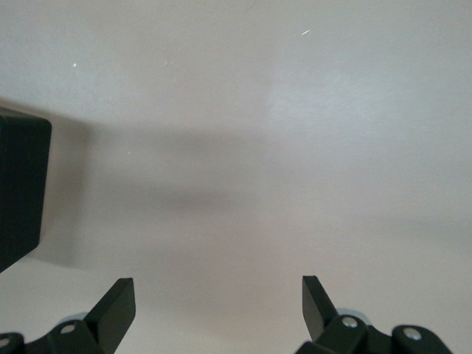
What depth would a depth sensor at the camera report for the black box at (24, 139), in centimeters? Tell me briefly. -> The camera is 38.0 centimeters from the black box at (24, 139).
